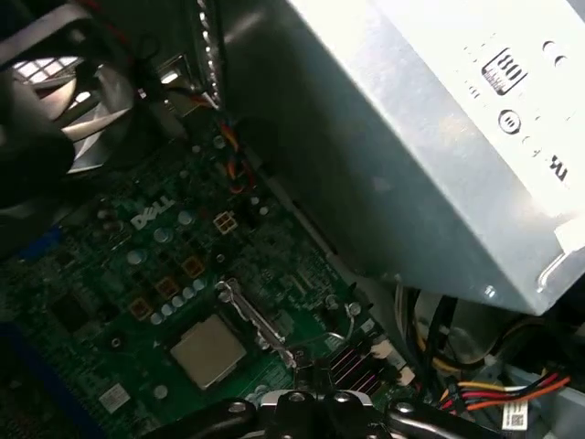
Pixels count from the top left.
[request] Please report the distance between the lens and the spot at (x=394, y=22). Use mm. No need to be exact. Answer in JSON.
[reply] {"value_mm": 87}
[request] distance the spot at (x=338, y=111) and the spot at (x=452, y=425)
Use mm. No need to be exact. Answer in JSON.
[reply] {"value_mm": 88}
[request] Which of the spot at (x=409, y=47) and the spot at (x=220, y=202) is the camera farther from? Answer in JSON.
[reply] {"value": "spot at (x=220, y=202)"}
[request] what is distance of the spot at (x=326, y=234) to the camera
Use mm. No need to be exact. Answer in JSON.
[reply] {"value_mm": 231}
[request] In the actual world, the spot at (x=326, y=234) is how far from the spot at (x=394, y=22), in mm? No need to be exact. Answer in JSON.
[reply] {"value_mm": 154}
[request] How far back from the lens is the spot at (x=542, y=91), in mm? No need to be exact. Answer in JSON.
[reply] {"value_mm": 92}
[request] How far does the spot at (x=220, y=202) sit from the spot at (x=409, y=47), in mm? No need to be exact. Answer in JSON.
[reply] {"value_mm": 154}
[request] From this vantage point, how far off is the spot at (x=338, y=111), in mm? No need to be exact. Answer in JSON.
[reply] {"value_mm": 103}
